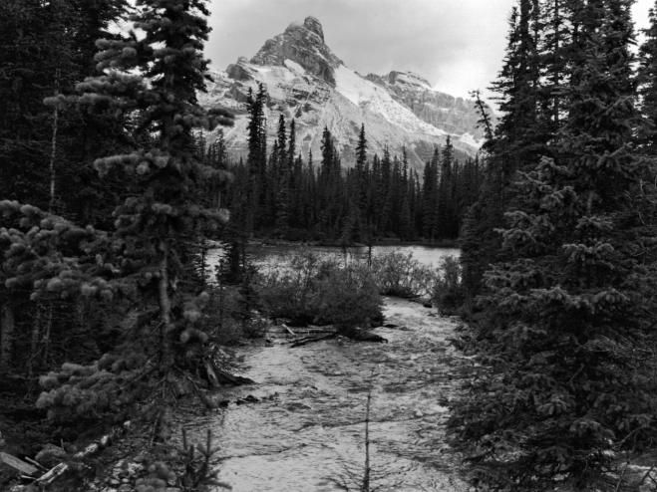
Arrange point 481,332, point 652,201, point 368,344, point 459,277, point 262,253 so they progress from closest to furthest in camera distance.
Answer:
point 652,201 < point 481,332 < point 368,344 < point 459,277 < point 262,253

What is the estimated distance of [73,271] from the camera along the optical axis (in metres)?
4.80

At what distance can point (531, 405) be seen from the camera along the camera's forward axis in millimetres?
8020

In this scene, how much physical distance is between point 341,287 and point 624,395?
63.2ft

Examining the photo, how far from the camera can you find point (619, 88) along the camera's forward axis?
27.4ft

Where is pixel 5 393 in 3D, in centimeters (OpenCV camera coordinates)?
(-891, 408, 1376)

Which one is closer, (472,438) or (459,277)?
(472,438)

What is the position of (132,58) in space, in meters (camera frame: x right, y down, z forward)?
(-2.08, -1.99, 5.28)

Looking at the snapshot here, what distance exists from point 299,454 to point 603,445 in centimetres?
704

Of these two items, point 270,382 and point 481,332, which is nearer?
point 481,332

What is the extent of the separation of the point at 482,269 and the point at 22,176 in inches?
850

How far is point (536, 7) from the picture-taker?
26.3 metres

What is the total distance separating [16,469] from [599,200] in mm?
11264

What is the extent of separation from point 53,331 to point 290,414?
8622mm

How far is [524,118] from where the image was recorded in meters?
24.6

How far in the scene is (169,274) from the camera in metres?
5.55

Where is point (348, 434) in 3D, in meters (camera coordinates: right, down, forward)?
(0.54, 5.09, 13.42)

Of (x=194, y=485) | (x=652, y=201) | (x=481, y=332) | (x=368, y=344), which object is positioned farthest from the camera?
(x=368, y=344)

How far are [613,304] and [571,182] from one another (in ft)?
6.93

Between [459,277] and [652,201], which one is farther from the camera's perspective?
[459,277]

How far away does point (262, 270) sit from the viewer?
37036 mm

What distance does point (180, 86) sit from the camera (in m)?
5.64

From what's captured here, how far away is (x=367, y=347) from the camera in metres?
24.2
